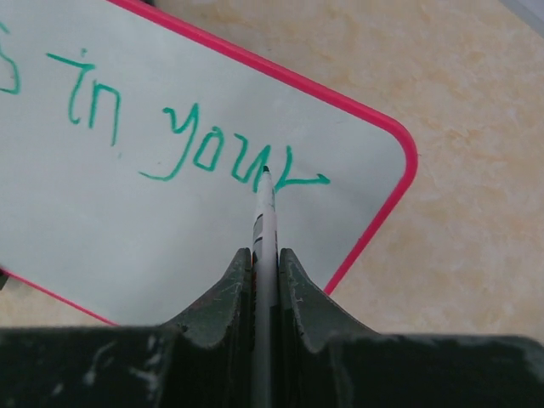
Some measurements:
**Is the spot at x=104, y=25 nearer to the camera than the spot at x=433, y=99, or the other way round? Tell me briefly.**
the spot at x=104, y=25

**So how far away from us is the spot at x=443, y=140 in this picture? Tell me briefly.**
Maybe 16.8 in.

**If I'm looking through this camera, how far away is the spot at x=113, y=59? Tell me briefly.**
7.7 in.

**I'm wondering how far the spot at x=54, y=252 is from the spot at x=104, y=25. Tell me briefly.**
Looks like 8.5 in.

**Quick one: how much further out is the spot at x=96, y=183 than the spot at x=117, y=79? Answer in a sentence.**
The gap is 2.1 in.

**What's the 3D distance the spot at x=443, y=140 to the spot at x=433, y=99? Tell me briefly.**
2.0 in

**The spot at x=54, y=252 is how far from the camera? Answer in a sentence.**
I'd say 12.7 in.

